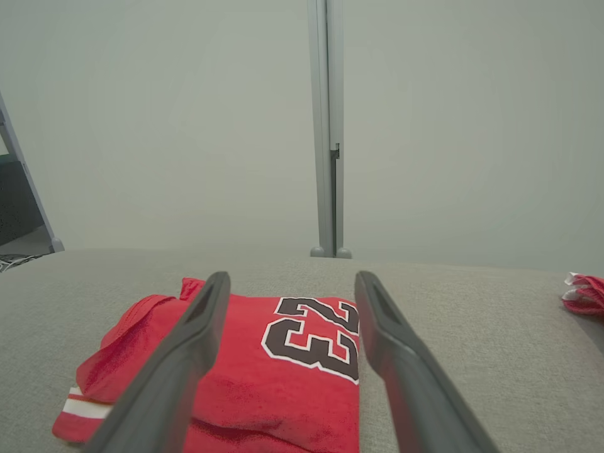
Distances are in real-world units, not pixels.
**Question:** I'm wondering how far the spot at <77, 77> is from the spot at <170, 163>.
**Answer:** around 348 mm

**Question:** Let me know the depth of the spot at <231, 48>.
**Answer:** around 726 mm

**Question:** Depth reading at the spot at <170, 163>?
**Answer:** around 866 mm

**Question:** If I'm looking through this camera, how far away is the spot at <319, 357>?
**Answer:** around 215 mm

